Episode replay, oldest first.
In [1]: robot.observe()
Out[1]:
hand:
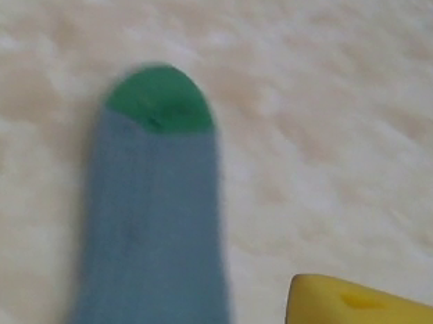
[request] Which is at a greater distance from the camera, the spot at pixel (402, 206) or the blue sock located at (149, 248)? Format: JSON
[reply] {"answer": "spot at pixel (402, 206)"}
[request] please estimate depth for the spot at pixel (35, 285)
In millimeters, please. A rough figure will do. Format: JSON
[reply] {"answer_mm": 249}
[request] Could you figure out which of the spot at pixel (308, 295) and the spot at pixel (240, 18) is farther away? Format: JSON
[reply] {"answer": "spot at pixel (240, 18)"}
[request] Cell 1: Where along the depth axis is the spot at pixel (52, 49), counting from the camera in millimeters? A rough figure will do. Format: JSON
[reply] {"answer_mm": 319}
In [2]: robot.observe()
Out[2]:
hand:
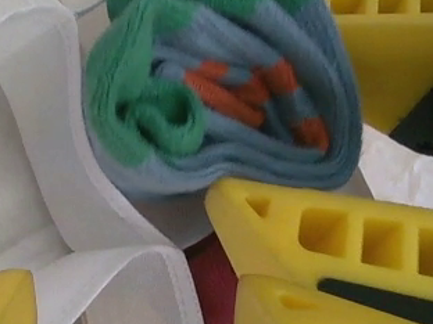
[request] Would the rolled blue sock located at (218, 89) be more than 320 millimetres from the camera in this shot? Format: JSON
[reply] {"answer": false}
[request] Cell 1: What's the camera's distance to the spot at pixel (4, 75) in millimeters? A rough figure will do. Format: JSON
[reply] {"answer_mm": 298}
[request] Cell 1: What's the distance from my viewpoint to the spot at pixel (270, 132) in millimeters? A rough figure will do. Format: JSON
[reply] {"answer_mm": 348}
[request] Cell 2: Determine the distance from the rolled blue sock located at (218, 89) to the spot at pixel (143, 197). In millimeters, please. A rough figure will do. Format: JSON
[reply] {"answer_mm": 36}
